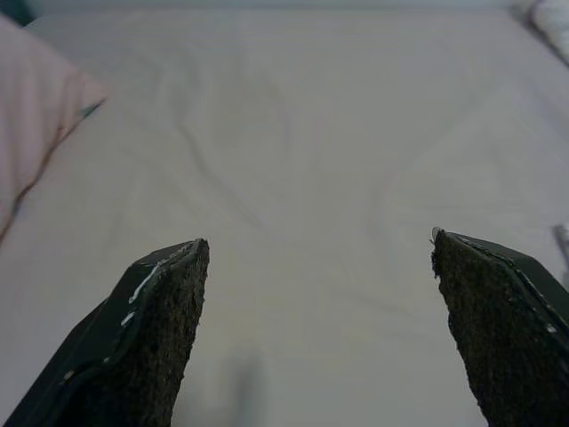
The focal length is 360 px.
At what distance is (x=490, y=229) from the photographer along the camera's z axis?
16.43 inches

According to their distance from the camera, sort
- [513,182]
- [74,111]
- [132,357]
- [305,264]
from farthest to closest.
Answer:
[74,111]
[513,182]
[305,264]
[132,357]

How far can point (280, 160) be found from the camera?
1.627 feet

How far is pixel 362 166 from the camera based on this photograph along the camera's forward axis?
19.06 inches

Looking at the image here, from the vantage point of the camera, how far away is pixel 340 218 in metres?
0.43

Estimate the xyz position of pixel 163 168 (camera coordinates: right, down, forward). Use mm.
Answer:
(-173, -64, 499)

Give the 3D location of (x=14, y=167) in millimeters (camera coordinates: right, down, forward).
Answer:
(-345, -60, 451)

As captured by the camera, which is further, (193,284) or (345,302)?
(345,302)

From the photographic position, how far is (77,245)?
1.418 ft

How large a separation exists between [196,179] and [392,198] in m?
0.26

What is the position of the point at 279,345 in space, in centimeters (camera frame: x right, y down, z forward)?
(-0.8, 12.7, 34.8)

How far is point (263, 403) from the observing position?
321 millimetres

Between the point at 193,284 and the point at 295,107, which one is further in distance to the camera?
the point at 295,107

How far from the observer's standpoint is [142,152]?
1.713 feet

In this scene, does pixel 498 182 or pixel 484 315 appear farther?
pixel 498 182

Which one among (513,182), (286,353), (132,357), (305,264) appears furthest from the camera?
(513,182)

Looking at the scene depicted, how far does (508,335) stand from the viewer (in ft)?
0.23

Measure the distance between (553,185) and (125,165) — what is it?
57.4cm

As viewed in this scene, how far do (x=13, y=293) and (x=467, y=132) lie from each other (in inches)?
24.48

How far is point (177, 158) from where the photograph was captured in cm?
50.8

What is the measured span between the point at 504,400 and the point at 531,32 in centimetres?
89.6

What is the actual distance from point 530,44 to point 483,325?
837mm

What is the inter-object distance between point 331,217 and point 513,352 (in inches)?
14.52
